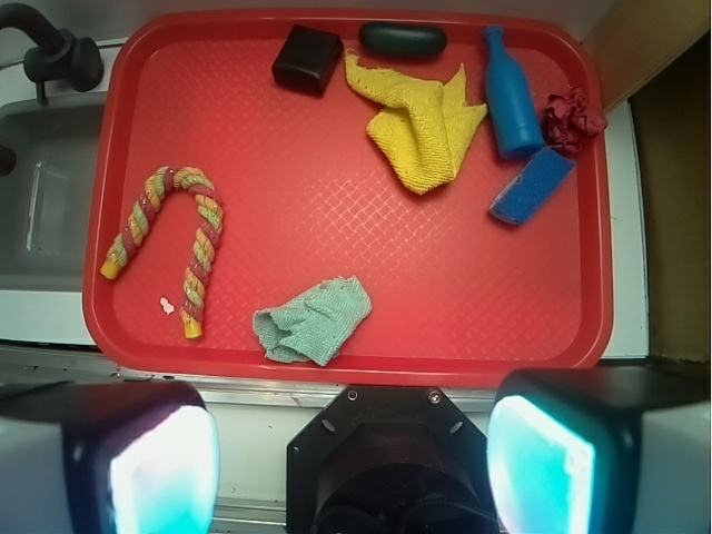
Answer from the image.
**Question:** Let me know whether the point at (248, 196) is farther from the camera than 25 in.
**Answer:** No

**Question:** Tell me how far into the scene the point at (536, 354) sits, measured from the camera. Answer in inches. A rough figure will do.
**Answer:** 11 in.

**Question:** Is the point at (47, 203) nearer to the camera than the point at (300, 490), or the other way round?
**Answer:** I'd say the point at (300, 490).

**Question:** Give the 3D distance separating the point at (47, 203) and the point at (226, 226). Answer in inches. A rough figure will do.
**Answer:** ~7 in

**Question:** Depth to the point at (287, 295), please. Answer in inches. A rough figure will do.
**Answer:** It's 11 in away.

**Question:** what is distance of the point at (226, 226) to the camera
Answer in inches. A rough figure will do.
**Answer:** Estimated at 12 in.

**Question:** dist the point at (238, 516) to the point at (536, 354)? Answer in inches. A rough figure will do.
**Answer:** Approximately 11 in.

